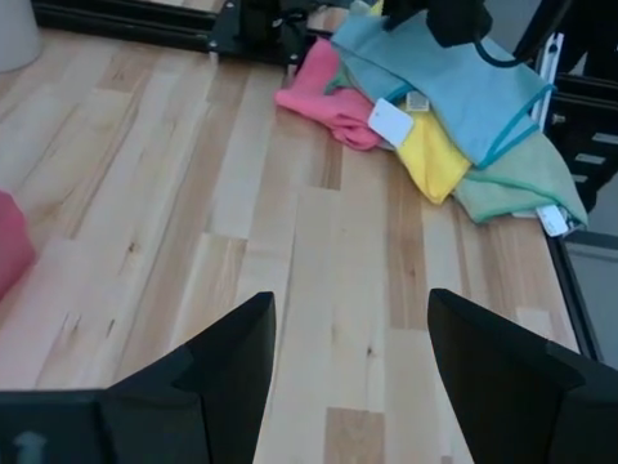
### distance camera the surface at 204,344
7.4 cm.

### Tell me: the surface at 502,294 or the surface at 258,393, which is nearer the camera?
The surface at 258,393.

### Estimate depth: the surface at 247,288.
37.4 cm.

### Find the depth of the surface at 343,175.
47.2 cm.

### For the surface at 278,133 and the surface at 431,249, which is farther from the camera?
The surface at 278,133.

